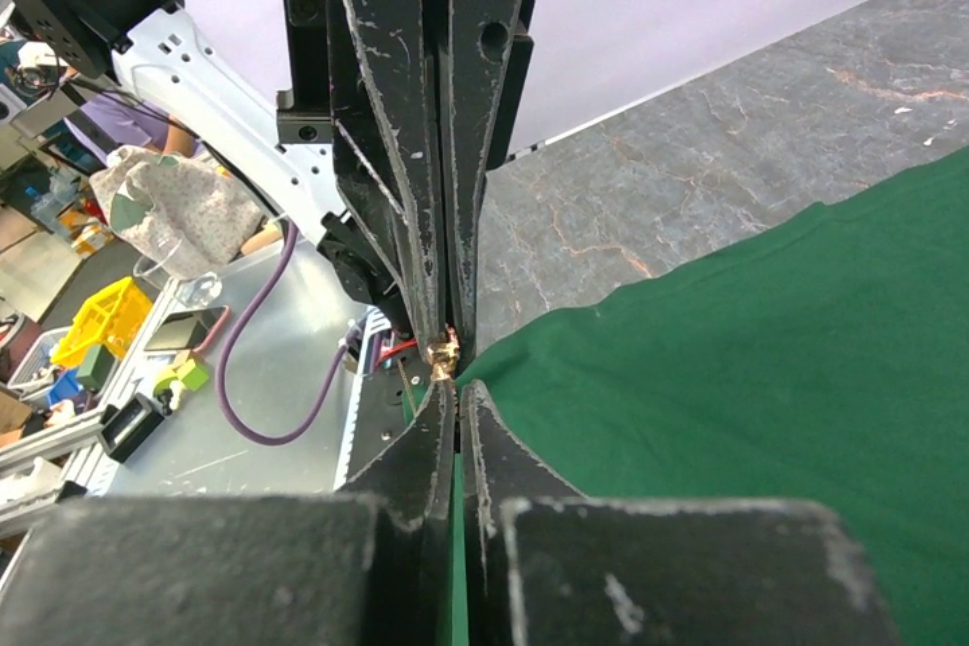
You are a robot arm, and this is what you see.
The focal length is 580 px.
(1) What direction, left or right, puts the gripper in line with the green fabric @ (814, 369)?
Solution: right
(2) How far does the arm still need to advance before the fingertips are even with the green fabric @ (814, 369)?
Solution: approximately 12 centimeters
